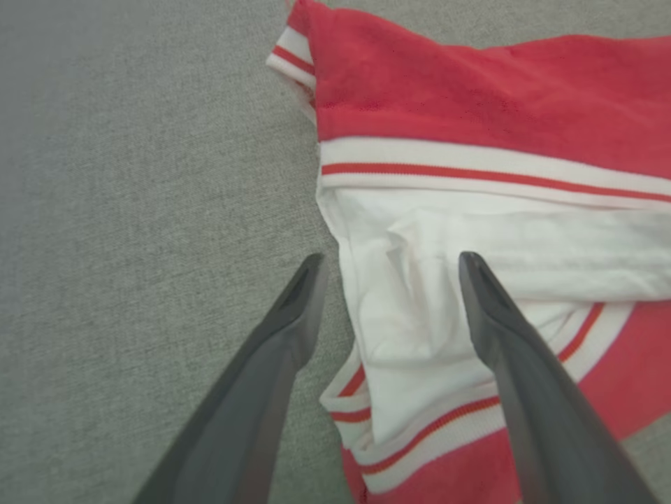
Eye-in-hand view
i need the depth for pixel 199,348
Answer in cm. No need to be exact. 13 cm
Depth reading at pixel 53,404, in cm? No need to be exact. 13 cm
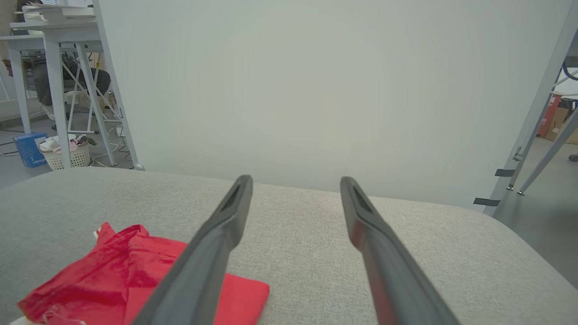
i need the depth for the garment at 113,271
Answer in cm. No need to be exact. 23 cm
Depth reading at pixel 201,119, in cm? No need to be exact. 70 cm
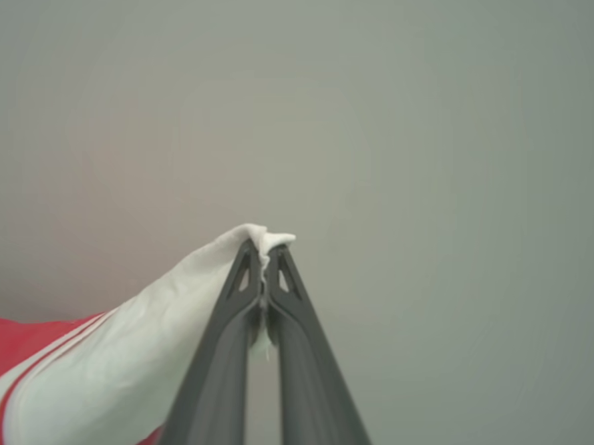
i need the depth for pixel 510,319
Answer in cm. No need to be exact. 32 cm
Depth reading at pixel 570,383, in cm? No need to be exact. 35 cm
